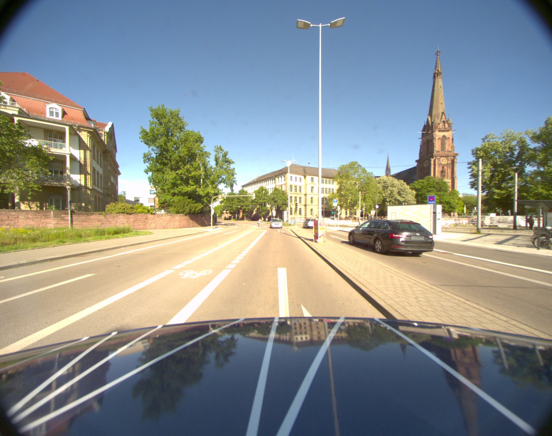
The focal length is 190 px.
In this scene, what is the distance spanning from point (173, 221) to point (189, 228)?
9.38 ft

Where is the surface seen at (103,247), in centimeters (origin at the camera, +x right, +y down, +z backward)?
(-1050, 162, -1172)

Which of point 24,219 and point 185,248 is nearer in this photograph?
point 185,248

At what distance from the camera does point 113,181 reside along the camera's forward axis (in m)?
47.5

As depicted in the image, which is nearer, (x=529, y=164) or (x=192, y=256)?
(x=192, y=256)

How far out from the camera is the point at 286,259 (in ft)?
25.8

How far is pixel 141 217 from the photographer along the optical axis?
82.0ft

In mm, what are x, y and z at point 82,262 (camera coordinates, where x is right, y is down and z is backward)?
(-8242, 1798, -8202)

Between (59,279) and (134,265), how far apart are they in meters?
1.92

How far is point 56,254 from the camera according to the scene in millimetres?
9297

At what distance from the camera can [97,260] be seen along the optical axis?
8.74 meters

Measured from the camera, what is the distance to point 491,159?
139ft

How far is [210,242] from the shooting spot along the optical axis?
14.3 m

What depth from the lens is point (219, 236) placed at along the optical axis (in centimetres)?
1831

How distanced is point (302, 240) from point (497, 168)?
52.6 m

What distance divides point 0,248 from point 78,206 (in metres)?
25.7

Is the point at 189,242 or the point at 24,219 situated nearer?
the point at 189,242

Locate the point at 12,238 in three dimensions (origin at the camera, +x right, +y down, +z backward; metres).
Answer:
(-14.33, 1.01, -10.52)

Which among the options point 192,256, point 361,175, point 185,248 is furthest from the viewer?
point 361,175

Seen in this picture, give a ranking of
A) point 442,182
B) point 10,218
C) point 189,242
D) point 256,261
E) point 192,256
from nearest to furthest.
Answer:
1. point 256,261
2. point 192,256
3. point 189,242
4. point 10,218
5. point 442,182

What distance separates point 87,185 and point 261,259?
36.7 metres

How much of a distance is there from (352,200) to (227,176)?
42625mm

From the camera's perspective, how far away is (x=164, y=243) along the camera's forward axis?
14233 millimetres
